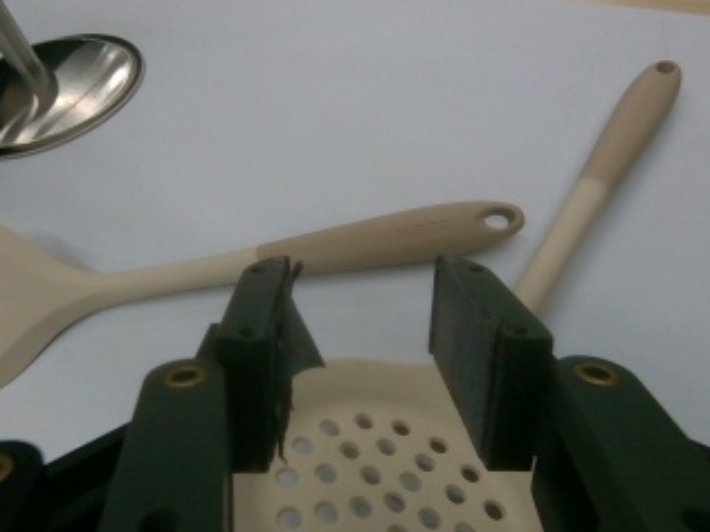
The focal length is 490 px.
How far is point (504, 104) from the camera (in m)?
0.28
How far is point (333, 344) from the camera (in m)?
0.20
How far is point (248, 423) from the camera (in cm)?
7.7
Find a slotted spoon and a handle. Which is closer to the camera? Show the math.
Slotted spoon: at (46, 292), depth ≈ 21.1 cm
Handle: at (645, 104), depth ≈ 23.9 cm
Comparison: 21.1 < 23.9
Closer: slotted spoon
